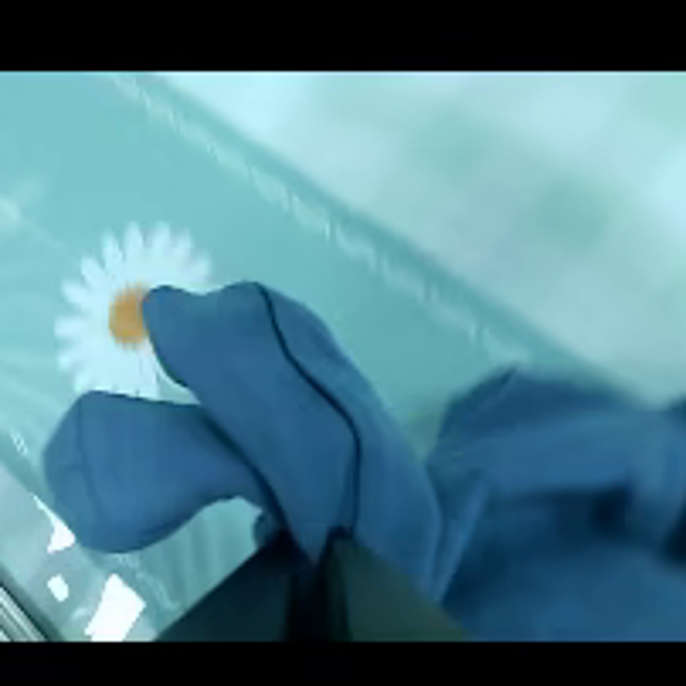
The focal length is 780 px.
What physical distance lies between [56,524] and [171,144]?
0.256m

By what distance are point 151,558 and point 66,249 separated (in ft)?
0.702

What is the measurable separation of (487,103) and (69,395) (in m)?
0.305

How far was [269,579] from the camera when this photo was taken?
155mm

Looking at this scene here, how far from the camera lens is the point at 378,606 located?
14.2 centimetres

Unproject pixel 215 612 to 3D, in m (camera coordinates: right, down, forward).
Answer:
(-0.023, 0.049, 0.137)

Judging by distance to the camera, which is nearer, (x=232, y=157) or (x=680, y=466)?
(x=680, y=466)

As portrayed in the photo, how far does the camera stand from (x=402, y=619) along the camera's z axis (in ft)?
0.447

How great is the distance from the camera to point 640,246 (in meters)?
0.384

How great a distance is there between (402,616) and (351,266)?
1.030ft

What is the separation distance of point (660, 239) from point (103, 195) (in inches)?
13.38

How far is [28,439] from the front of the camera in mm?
496

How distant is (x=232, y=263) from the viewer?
468 millimetres

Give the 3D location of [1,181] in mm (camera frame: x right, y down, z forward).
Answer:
(-243, -115, 554)

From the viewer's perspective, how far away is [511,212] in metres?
0.412

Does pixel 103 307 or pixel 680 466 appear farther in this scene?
pixel 103 307

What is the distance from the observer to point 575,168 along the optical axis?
1.328 feet

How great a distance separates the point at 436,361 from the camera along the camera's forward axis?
40.7 cm

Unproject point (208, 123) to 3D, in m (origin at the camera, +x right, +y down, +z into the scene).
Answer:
(-0.085, -0.138, 0.498)

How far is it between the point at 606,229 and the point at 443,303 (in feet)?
0.282
